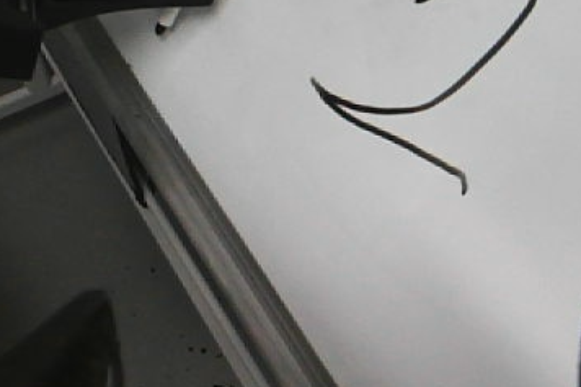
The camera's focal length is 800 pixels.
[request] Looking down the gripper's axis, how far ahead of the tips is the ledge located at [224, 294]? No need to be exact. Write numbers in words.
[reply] one hundred eighty millimetres
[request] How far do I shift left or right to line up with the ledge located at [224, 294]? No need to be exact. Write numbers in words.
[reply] left by fifty-three millimetres
